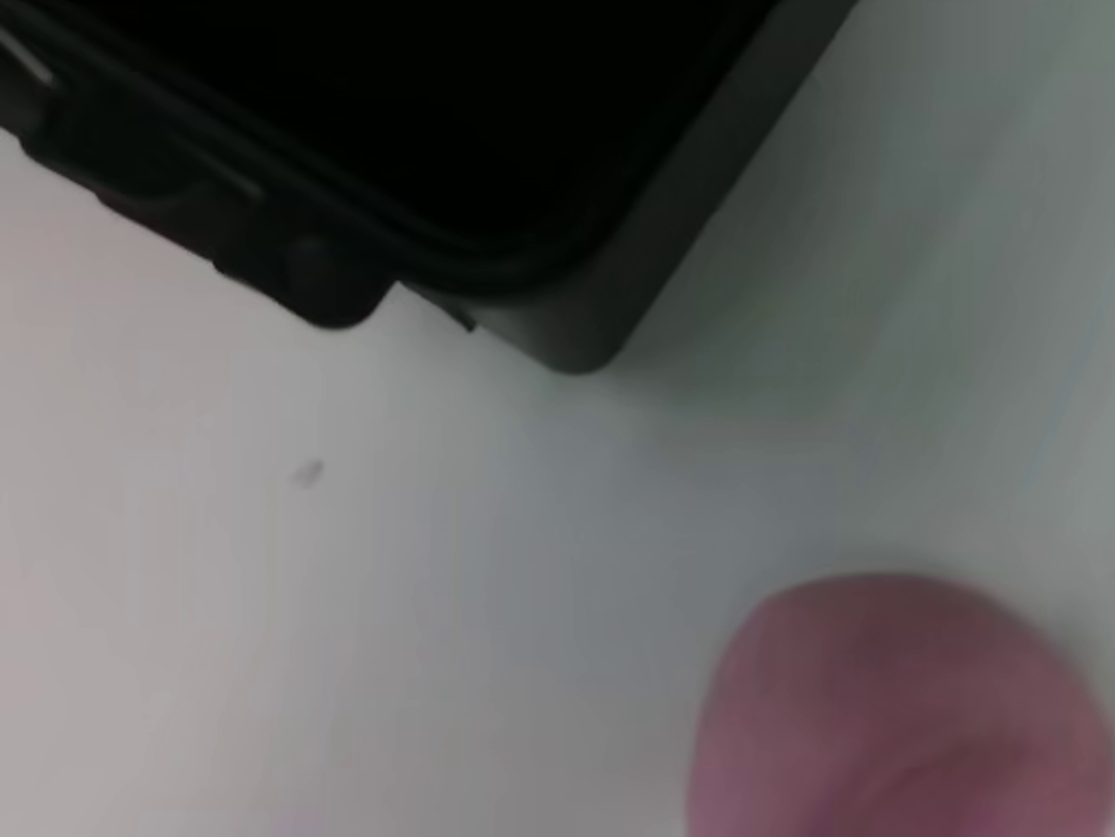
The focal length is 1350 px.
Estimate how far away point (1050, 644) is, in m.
0.235
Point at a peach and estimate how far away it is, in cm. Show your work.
Position in the image: (903, 718)
Edge pixels: (705, 705), (1098, 705)
Size in pixels = 1098 - 705 = 393 px
True size ≈ 6.7 cm
Depth = focal length * true size / size in pixels = 1350 * 6.7 / 393 = 23.0 cm
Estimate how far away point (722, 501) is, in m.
0.245
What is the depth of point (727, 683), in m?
0.237
